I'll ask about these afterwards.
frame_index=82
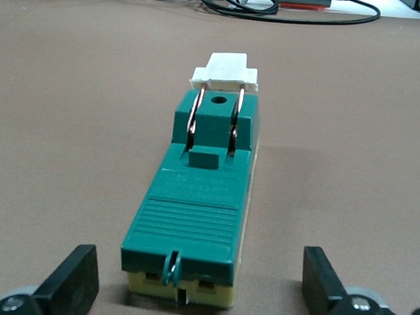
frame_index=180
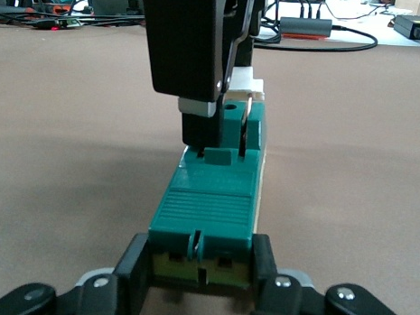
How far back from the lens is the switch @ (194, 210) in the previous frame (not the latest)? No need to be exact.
6 in

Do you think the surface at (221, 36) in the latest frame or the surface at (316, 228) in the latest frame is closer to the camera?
The surface at (221, 36) in the latest frame

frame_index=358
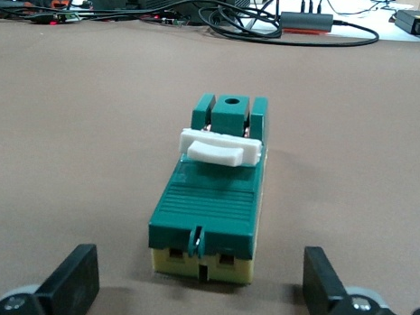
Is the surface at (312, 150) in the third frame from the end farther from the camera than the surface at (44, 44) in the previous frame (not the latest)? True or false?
False

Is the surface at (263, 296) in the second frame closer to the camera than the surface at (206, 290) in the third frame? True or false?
True

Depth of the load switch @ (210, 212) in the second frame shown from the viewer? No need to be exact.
6 in

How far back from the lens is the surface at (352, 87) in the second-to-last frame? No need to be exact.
15 in

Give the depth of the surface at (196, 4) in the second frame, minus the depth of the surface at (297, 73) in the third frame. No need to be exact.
-10 in

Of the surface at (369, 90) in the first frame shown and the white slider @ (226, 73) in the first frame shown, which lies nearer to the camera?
The white slider @ (226, 73) in the first frame shown

